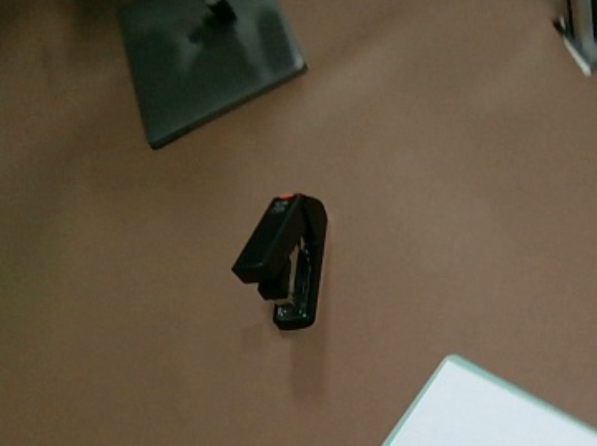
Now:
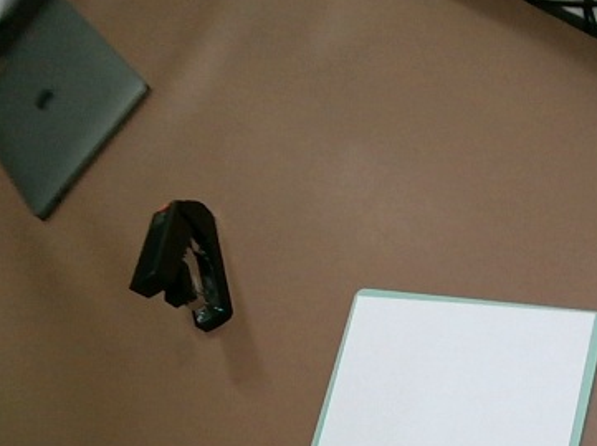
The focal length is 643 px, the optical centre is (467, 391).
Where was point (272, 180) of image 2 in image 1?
[398, 209]
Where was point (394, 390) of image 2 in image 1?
out of view
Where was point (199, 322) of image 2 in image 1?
[277, 319]
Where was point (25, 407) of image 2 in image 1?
[68, 325]
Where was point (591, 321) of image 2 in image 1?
out of view
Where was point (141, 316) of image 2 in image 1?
[218, 286]
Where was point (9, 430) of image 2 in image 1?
[43, 341]
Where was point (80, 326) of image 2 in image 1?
[154, 268]
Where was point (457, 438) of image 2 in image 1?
out of view
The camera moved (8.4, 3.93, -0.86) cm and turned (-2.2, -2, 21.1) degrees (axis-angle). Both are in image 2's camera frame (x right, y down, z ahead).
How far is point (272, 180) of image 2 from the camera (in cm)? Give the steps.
In image 1: (398, 209)
Lens distortion: small
Corrected for the turn = (398, 209) rotated by (2.2, 2, -21.1) degrees = (354, 217)
Parallax in x = 354 - 272 = 82 px
Pixels from centre = 354 - 467 = -113 px
Depth = (focal length * move right - pixels from centre * move ahead) / parallax = (643 * 8.4 - (-113) * (-0.86)) / 82 = (5401.2 - 97.18) / 82 = 5304.02 / 82 = 64.7 cm
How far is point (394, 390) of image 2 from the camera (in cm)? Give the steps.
In image 1: out of view, so can't triangulate
Depth ~ 51.7 cm
